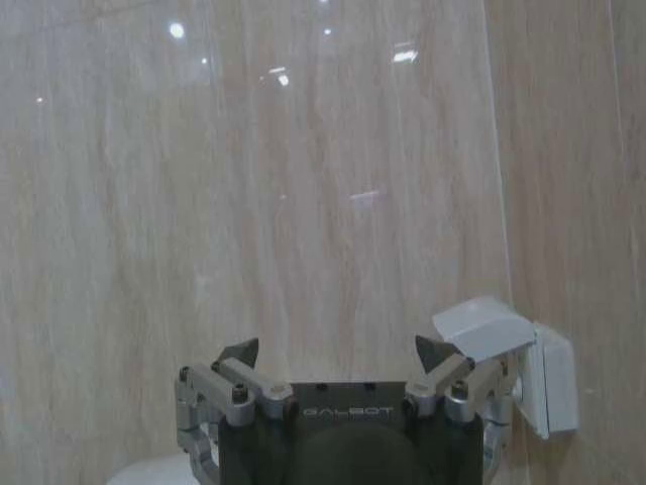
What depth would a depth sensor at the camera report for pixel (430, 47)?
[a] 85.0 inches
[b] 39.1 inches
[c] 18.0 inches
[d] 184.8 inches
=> c
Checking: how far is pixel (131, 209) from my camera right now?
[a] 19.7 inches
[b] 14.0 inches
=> a
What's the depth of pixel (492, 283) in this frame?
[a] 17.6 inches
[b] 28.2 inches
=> a
